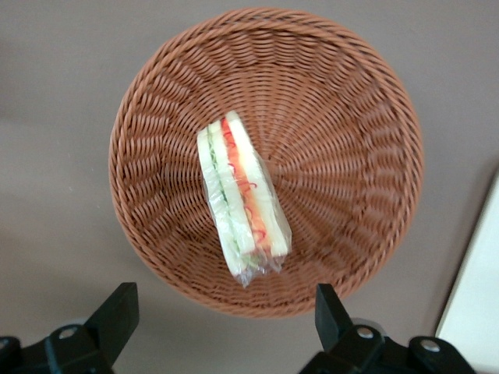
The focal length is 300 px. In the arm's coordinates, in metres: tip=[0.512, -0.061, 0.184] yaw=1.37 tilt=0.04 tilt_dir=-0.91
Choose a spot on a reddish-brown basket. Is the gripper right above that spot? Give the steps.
Reddish-brown basket: at (326, 112)
Where the gripper would land: (237, 242)
Offset right in the picture ~ 0.087 m
Offset up in the picture ~ 0.100 m
Picture right, in the arm's axes = (cos(yaw), sin(yaw)) = (cos(1.37), sin(1.37)) = (0.199, 0.980)
Picture up, in the arm's axes = (-sin(yaw), cos(yaw)) = (-0.980, 0.199)
Move = offset right * picture right + offset up * picture up = 0.087 * (0.199, 0.980) + 0.100 * (-0.980, 0.199) = (-0.081, 0.105) m
Goal = tip + move = (0.512, -0.061) + (-0.081, 0.105) = (0.431, 0.044) m
Length of the move = sqrt((-0.081)**2 + 0.105**2) = 0.133 m
Lined up (within 0.02 m)? 0.133 >= 0.02, so no
